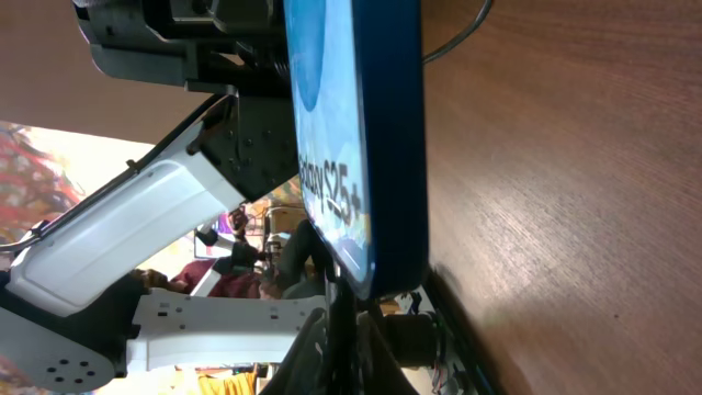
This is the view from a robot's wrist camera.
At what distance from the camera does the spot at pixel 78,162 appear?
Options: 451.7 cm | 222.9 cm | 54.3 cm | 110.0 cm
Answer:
222.9 cm
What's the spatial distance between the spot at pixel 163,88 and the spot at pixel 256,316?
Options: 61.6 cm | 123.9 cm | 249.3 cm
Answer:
61.6 cm
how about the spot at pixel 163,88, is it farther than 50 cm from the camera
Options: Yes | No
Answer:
Yes
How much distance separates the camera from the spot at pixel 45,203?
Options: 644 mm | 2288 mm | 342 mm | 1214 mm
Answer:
2288 mm
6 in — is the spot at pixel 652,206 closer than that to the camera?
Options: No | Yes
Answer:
No
